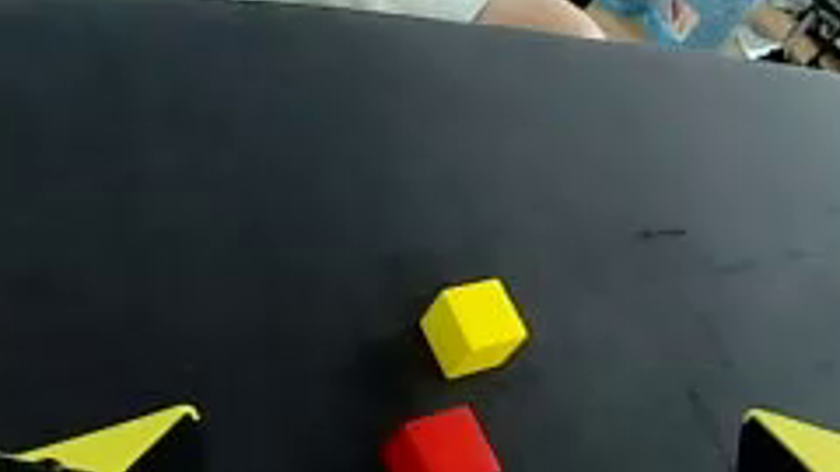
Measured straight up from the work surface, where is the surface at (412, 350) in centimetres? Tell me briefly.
Measured up from the work surface, the surface at (412, 350) is at 0.0cm.
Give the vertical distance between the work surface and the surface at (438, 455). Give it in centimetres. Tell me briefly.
The surface at (438, 455) is 2.9cm above the work surface.
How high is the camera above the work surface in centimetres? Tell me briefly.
The camera is 27.1cm above the work surface.
